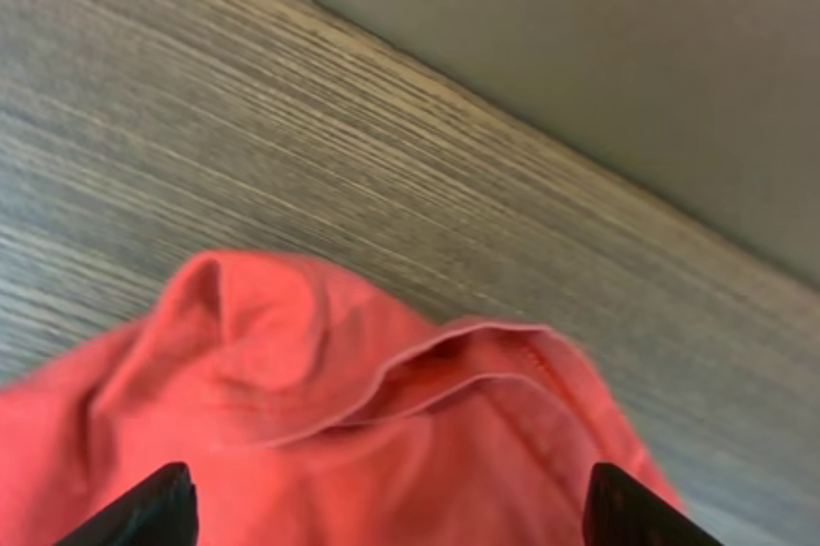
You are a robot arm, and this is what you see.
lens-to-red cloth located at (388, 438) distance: 6.6 inches
